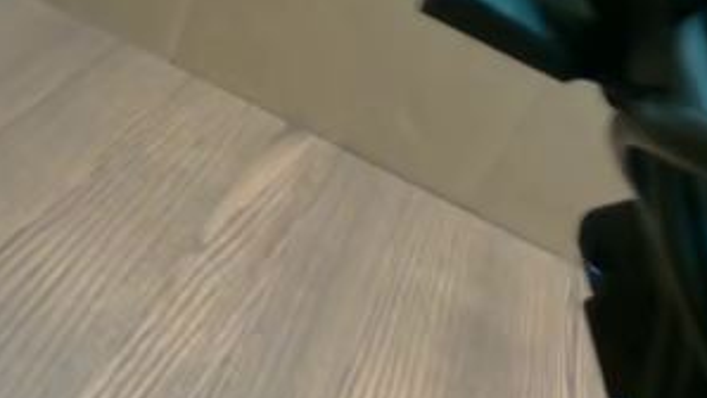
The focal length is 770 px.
**From where this photo was taken, how far away is the point at <105, 69>?
Options: 508cm | 278cm | 152cm | 84cm**
84cm

**From where this photo was taken, how far away is the point at <32, 216>?
Options: 122cm | 64cm**
64cm

**From where this photo was taken, how far away is the point at <112, 46>?
Options: 170cm | 331cm | 88cm | 45cm**
88cm

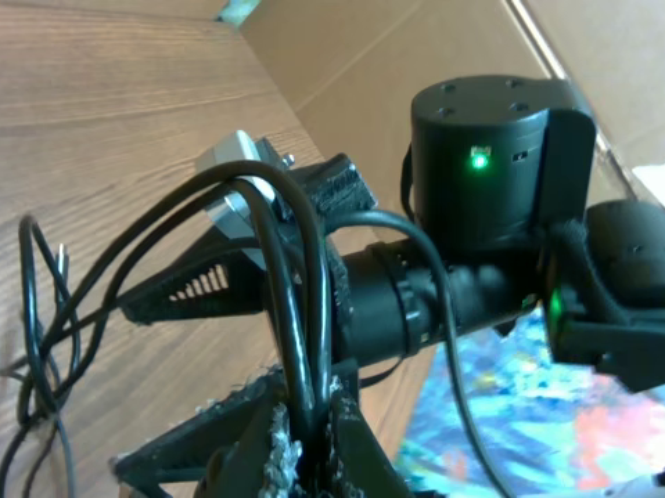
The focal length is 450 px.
**From where this photo was taken, how far away is the point at <333, 204>?
Options: 6cm | 9cm | 13cm | 19cm**
19cm

**From where this photo was taken, how far away is the point at <89, 31>?
Options: 61cm | 120cm**
61cm

**From where this photo was taken, how far away is the point at <430, 385>?
Options: 169cm | 106cm | 67cm | 268cm**
106cm

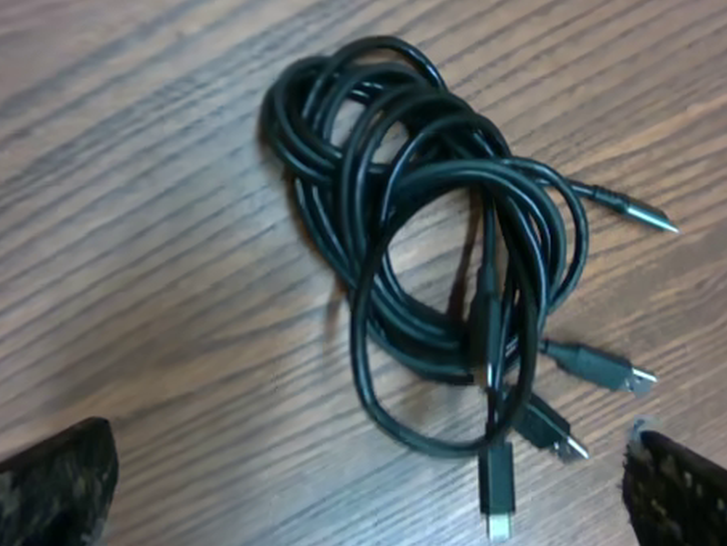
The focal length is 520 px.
**From where this photo was taken, how far away is the point at <637, 522>?
Options: 5cm | 9cm | 3cm | 16cm**
9cm

**From where this photo was taken, how far away is the point at <609, 121>?
Options: 35cm | 13cm | 58cm | 22cm**
22cm

**From where this photo was taken, how far away is the point at <360, 339>?
Options: 9cm | 2cm | 4cm | 17cm**
17cm

